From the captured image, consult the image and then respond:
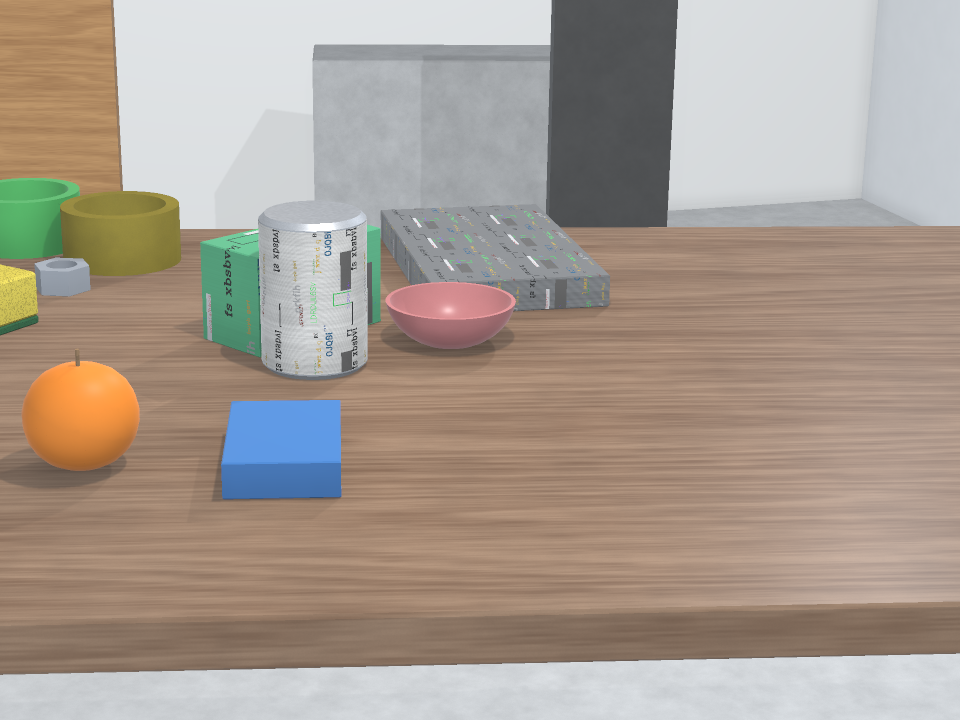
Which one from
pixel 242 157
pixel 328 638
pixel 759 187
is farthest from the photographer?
pixel 759 187

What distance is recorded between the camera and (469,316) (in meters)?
1.334

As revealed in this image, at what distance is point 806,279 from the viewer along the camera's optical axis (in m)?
1.477

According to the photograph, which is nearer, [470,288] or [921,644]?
[921,644]

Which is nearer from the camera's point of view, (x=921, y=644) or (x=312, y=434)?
(x=921, y=644)

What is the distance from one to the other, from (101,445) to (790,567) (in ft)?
1.311

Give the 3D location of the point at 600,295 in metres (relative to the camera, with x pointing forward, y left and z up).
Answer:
(1.391, -0.094, 0.050)

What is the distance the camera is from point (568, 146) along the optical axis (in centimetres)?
387.3

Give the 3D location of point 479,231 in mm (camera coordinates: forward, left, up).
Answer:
(1508, 0, 109)

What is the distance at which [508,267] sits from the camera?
1403 millimetres

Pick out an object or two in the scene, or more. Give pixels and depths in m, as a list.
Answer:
- nut [62, 277]: 1.395 m

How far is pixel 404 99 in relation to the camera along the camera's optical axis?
14.606ft

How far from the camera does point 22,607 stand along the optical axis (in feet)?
2.925

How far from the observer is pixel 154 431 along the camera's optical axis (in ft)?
3.691

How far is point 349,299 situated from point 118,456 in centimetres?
22.3

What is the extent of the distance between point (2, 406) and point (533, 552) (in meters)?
0.403

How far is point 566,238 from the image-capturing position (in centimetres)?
149.0

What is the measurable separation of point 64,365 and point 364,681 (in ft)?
5.522
